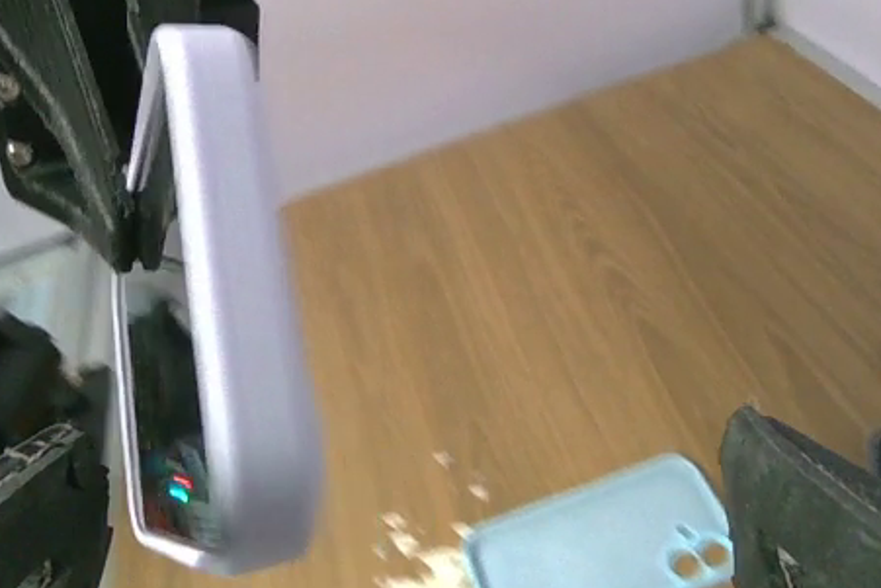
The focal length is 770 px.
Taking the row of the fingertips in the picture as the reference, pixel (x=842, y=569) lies below it.
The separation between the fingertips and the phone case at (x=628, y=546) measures 40 centimeters.
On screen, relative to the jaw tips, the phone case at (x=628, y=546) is lower.
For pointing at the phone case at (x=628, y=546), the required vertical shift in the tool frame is down.
